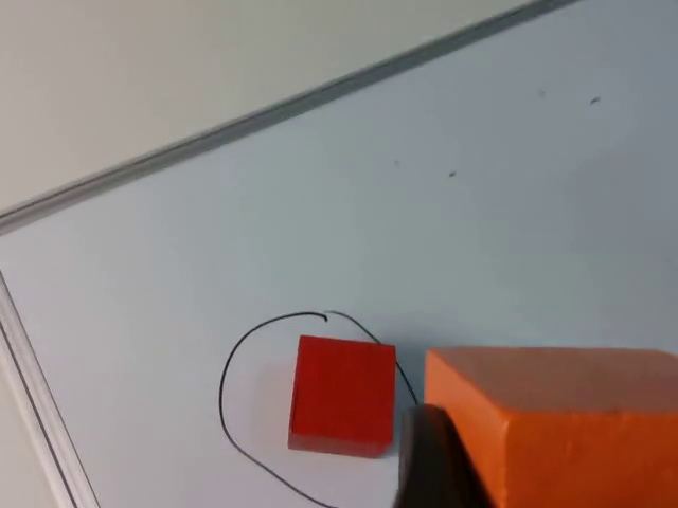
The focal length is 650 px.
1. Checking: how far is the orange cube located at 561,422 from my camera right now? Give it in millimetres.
roughly 88 millimetres
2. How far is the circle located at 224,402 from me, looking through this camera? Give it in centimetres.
roughly 36.3 centimetres
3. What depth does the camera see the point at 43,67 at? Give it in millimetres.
roughly 479 millimetres
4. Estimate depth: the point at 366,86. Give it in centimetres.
roughly 48.7 centimetres
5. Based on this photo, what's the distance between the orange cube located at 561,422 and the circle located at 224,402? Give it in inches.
roughly 11.7 inches
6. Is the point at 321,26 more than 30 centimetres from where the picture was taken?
yes
